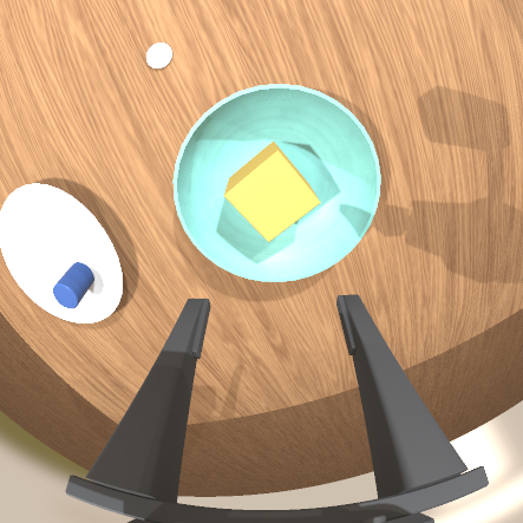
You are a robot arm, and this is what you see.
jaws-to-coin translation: 9.0 centimetres left / 10.4 centimetres up / 16.3 centimetres forward.
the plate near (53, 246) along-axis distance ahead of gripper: 14.4 centimetres.
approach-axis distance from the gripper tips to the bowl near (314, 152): 16.1 centimetres.
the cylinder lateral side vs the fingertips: Left.
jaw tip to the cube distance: 10.9 centimetres.
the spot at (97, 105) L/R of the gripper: Left.
